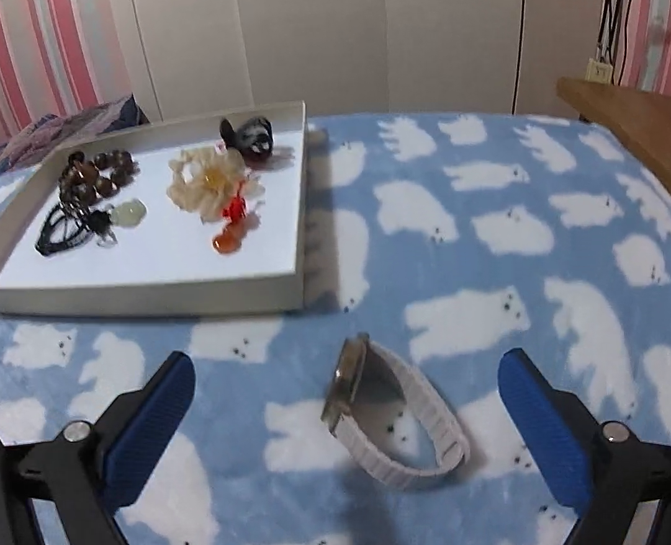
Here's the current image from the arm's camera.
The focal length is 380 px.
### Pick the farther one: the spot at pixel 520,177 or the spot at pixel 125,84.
the spot at pixel 125,84

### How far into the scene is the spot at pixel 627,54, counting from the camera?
~77.1 centimeters

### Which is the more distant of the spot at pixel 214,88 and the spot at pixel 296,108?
the spot at pixel 214,88

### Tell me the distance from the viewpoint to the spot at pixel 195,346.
~21.8 centimeters

